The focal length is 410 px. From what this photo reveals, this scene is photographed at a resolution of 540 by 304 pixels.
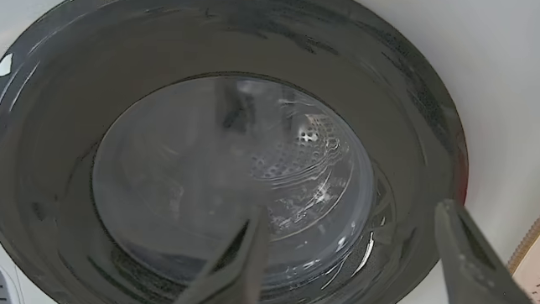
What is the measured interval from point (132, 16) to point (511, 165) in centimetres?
41.7

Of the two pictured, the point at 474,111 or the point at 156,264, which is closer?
the point at 474,111

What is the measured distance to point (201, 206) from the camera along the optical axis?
51.2 centimetres

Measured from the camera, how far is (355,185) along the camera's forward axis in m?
0.457

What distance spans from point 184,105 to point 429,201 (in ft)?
0.901

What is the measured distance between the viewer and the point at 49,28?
0.336 meters

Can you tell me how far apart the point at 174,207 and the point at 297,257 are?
16.3 centimetres

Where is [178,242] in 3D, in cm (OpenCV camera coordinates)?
(-11.0, 11.1, 53.2)

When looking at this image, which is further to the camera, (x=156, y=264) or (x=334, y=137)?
(x=156, y=264)

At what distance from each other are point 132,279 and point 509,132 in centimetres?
47.0

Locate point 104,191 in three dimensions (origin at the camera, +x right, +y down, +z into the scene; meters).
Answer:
(-0.170, 0.041, 0.466)

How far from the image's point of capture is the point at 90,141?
0.416m

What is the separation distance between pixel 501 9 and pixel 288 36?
204mm

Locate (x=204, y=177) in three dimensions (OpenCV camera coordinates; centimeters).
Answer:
(-7.3, 3.0, 48.9)

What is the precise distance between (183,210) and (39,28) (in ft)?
0.820

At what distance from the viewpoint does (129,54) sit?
0.347m

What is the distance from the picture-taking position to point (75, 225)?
46.9 centimetres

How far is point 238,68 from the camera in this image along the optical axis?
14.05 inches

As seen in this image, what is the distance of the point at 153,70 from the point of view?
359 millimetres

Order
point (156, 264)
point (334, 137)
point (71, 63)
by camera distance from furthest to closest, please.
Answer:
point (156, 264) > point (334, 137) > point (71, 63)

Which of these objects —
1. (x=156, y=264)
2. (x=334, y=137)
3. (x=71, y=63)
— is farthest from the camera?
(x=156, y=264)

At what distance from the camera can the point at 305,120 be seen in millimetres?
439

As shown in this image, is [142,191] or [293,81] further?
[142,191]
